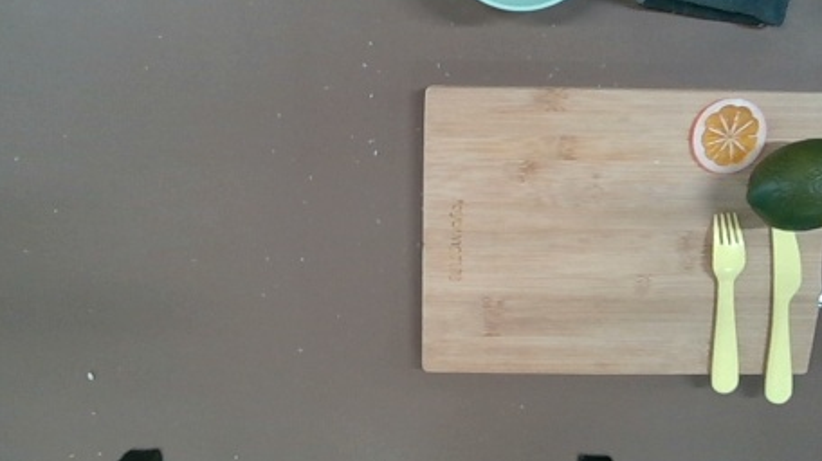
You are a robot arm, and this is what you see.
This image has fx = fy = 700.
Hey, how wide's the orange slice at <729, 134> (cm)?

~5.6 centimeters

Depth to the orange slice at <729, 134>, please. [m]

~0.529 meters

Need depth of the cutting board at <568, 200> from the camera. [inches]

~21.6 inches

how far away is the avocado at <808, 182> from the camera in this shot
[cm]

~48.5 centimeters

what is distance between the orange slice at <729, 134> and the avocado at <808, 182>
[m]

~0.069 meters

